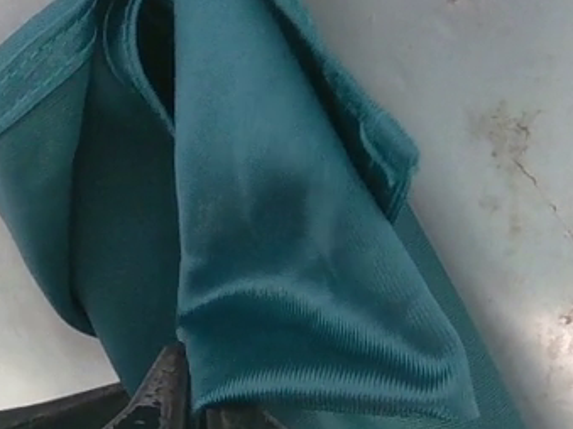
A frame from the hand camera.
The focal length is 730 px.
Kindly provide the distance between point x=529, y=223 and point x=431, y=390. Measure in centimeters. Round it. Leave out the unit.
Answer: 3
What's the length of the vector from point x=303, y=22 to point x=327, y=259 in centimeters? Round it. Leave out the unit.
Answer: 4
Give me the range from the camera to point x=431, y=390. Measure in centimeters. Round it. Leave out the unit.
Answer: 13
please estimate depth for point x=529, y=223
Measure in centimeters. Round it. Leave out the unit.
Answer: 13
